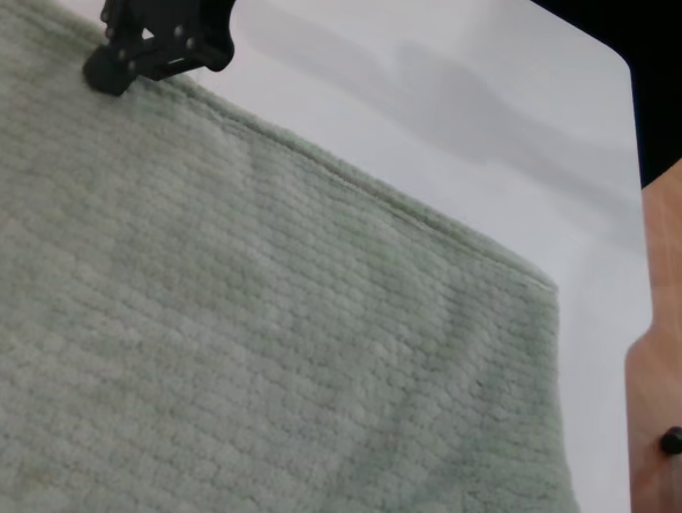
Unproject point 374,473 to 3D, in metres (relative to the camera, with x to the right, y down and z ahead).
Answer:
(0.014, 0.089, 0.291)

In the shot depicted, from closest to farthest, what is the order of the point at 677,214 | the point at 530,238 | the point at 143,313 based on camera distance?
the point at 143,313
the point at 530,238
the point at 677,214

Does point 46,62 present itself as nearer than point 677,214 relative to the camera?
Yes

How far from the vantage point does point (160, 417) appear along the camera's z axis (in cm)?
27.1

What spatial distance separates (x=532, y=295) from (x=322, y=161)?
0.460 feet

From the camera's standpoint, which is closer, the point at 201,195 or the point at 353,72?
the point at 201,195

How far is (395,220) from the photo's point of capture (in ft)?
1.299

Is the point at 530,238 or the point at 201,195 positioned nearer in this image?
the point at 201,195

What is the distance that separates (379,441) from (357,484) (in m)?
0.023

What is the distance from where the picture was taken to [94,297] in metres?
0.292

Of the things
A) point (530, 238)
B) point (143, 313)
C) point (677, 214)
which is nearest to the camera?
point (143, 313)

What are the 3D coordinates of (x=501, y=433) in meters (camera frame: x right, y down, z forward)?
(0.075, 0.083, 0.330)

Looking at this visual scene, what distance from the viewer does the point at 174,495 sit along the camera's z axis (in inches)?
10.03

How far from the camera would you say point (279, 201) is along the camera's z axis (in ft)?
1.210

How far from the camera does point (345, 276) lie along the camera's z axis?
0.355 m

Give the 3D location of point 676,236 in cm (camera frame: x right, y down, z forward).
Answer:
(105.0, -6.4, 223.6)

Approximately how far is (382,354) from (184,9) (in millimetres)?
186

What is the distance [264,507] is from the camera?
26.6cm

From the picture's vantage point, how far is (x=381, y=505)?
0.283m

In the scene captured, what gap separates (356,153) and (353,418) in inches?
7.65

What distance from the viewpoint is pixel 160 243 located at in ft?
1.054

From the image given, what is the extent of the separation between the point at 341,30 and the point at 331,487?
361 millimetres

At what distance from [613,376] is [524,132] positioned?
0.217m
